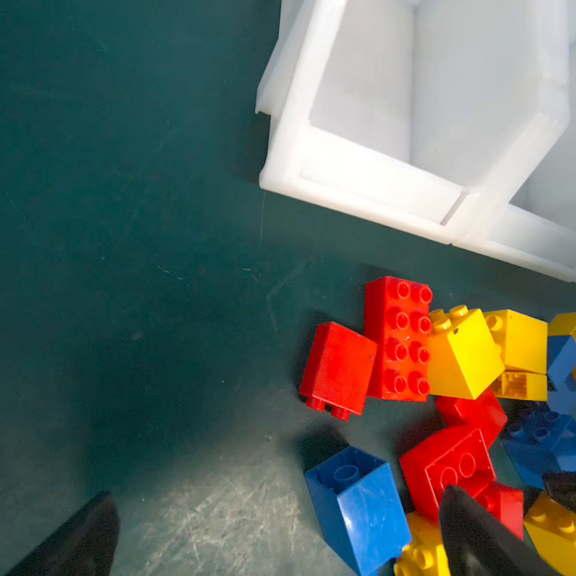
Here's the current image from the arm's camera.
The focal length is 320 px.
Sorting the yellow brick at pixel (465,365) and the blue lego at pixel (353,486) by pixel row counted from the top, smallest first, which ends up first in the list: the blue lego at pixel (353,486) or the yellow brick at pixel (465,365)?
the yellow brick
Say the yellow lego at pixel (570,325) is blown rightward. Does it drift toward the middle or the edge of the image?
the edge
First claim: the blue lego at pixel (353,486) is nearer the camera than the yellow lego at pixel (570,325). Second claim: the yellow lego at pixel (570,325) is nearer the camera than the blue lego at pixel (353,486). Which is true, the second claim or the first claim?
the first claim
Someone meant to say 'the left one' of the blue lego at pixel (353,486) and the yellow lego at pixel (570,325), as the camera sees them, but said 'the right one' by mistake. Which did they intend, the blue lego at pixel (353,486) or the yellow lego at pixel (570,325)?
the blue lego
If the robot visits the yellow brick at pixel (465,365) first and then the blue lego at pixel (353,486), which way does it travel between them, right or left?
left
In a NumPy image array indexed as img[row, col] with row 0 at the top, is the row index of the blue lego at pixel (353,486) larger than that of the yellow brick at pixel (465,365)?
yes
